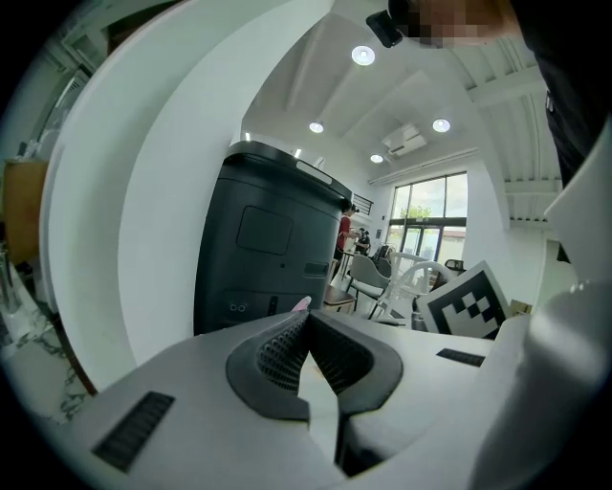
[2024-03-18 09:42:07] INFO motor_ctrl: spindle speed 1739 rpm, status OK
Input: The point at (327, 210) and the point at (357, 189): which of them is farther from the lens? Return JSON.
Output: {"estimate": "point at (357, 189)"}
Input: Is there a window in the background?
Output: Yes, there is.
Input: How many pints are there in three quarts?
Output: Six pints
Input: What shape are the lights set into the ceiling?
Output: The ceiling lights are round.
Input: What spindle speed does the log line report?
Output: 1739 rpm
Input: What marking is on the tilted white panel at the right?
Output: It has a black-and-white pattern of squares, like a printed marker code.
Input: From where this photo was taken, how far away is the spot seen at (302, 303)? Measure in cm. No need to be exact. Return JSON.
Output: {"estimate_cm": 29}
Input: The point at (367, 261) and the point at (271, 159): which is further from the camera? Return JSON.
Output: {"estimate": "point at (367, 261)"}
Input: the depth at the point at (427, 166)? Measure in cm. No need to be exact. Return JSON.
Output: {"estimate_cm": 363}
